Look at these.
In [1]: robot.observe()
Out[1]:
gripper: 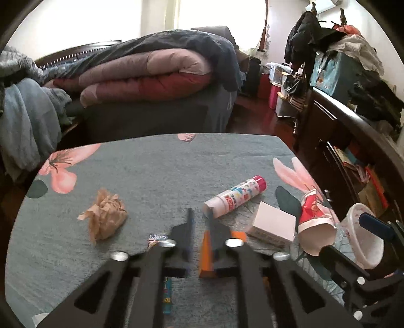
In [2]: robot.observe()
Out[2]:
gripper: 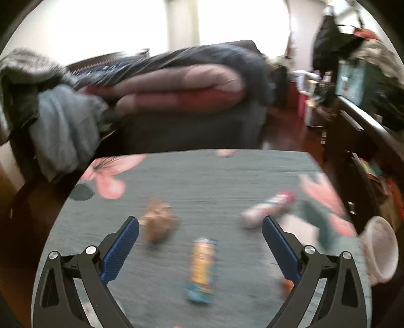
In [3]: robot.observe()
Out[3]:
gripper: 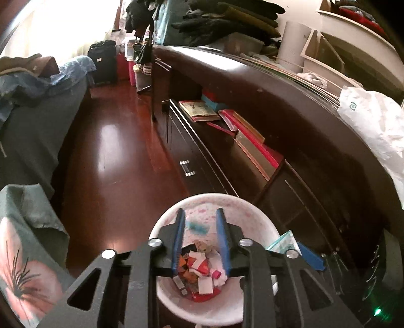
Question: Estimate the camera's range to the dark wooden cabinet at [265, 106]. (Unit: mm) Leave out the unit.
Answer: 206

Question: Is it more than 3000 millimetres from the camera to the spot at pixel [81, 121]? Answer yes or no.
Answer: no

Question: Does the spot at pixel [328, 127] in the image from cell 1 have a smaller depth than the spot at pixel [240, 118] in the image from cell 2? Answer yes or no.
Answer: no

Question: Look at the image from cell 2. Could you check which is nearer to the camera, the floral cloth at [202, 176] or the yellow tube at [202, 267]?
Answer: yellow tube

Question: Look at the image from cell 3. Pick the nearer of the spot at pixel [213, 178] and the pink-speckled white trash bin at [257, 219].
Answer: pink-speckled white trash bin at [257, 219]

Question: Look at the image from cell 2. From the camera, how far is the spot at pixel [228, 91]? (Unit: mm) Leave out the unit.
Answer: 391

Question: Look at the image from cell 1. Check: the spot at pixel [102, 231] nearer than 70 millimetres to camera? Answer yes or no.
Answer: no

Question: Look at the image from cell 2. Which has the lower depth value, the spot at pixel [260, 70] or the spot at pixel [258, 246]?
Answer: spot at pixel [258, 246]

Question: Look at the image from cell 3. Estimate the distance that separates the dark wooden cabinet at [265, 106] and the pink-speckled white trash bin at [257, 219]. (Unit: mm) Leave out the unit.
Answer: 194

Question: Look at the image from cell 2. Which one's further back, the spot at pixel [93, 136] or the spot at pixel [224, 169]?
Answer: spot at pixel [93, 136]

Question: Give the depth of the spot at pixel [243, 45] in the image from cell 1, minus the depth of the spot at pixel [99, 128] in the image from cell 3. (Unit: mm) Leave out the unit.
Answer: 881

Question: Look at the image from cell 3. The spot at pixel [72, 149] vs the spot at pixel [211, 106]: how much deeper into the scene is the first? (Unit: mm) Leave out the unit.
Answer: 234

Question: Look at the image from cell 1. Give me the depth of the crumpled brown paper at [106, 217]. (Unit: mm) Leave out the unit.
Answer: 129

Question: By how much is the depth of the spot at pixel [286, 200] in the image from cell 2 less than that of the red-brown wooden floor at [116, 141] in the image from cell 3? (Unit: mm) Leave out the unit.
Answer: 806

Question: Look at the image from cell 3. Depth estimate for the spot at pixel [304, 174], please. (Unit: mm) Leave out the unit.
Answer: 178

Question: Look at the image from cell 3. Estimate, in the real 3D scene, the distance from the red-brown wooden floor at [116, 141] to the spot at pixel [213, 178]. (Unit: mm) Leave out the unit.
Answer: 892

